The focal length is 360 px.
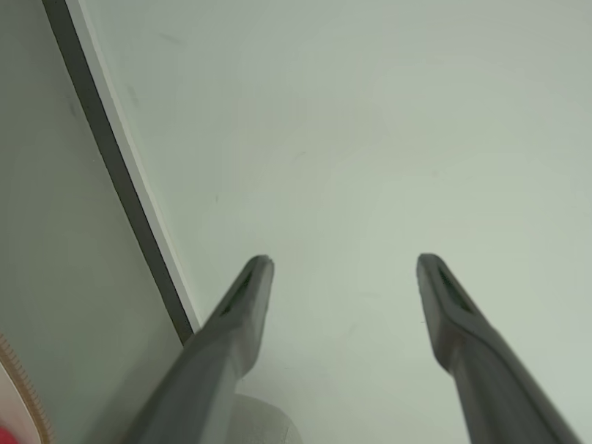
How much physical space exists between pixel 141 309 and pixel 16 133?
40.6 cm

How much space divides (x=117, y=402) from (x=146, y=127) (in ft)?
1.72

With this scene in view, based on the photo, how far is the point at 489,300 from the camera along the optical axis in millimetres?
730

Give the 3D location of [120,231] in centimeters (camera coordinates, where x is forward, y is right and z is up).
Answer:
(75.9, -35.1, -2.1)

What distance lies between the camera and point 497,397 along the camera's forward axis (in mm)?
60

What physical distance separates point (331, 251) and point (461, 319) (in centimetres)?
66.5

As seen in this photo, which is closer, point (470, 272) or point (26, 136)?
point (26, 136)

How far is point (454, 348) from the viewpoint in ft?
0.25

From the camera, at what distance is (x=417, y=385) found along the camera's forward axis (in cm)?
87.9

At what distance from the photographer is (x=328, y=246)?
2.405ft

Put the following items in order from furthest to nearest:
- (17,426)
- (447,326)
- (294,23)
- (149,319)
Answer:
(149,319) → (294,23) → (17,426) → (447,326)

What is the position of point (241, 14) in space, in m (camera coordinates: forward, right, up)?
(0.571, -0.082, 0.320)

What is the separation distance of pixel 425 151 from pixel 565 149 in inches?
9.47

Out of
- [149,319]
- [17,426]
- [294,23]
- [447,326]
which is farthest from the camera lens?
[149,319]

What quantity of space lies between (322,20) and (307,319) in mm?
606

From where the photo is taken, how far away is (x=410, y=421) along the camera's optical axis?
37.39 inches

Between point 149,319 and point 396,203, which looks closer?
point 396,203

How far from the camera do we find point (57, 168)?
2.051 ft

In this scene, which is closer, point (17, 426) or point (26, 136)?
point (17, 426)

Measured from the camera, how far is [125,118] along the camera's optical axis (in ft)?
2.23

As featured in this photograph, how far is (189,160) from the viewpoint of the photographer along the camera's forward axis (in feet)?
2.29

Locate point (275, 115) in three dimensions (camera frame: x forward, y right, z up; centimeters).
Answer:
(63.2, -3.4, 18.3)

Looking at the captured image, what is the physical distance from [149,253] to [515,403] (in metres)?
0.83
